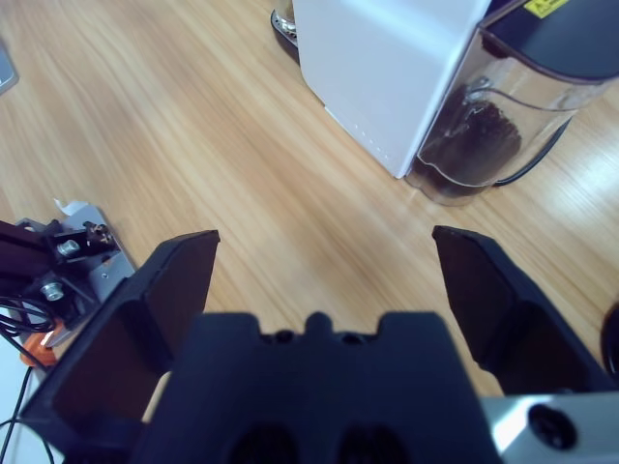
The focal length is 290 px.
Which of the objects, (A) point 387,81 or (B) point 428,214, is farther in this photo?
(B) point 428,214

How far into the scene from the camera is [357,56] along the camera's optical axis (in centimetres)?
22.9

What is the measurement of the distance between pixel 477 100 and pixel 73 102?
451mm

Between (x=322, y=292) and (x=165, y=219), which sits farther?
(x=165, y=219)

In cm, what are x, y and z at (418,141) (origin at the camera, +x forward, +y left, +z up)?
(24.1, -8.5, 8.7)

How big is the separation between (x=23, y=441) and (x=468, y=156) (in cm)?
46.2

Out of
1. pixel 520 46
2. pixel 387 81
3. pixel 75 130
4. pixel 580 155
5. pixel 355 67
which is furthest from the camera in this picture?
pixel 75 130

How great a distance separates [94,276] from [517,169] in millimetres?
445

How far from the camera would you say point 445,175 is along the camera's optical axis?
0.838 ft

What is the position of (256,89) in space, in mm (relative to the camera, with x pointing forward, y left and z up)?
(345, 73, 188)

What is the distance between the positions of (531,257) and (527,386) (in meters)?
0.26

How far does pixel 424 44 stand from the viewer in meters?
0.17

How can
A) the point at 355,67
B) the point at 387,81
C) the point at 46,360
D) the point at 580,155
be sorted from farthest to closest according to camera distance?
the point at 580,155 → the point at 46,360 → the point at 355,67 → the point at 387,81

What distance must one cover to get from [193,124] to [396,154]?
23.5 centimetres

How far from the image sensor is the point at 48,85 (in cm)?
36.4

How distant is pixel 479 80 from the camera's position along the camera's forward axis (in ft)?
0.55

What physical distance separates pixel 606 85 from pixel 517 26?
0.05 meters

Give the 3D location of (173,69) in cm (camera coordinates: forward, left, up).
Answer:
(36.0, 18.2, 22.3)

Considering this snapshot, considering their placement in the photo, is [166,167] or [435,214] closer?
[435,214]

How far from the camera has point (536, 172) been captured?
0.30 metres

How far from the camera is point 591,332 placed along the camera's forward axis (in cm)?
25.7

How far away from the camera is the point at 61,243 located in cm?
26.4

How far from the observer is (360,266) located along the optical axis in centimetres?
28.2
